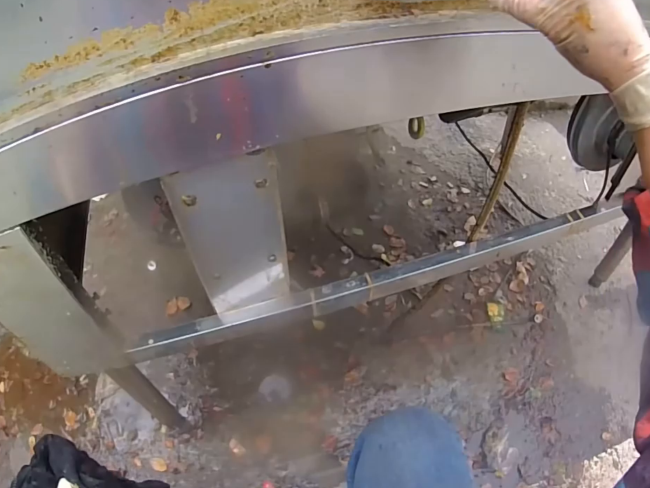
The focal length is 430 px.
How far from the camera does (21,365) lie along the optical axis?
3.224ft

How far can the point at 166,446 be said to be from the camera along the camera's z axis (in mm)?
846

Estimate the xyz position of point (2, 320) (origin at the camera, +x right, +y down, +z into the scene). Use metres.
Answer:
(-0.380, 0.087, 0.394)

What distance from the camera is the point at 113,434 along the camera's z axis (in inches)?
33.78

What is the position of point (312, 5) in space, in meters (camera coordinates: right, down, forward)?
(-0.007, -0.195, 0.311)

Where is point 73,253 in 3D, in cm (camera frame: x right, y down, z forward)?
(-46.3, 1.4, 69.4)

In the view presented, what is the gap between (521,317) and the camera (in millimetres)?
1033

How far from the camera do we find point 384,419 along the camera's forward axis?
51.2 cm

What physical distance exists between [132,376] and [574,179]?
4.907ft

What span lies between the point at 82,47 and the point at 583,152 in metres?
0.730

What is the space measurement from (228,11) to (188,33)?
0.118ft

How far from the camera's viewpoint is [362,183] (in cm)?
136.5

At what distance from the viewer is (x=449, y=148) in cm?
146.3

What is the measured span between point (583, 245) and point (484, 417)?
0.653 m

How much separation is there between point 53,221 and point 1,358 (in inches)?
26.75

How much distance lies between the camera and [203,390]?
3.099 ft

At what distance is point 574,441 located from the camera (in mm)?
808
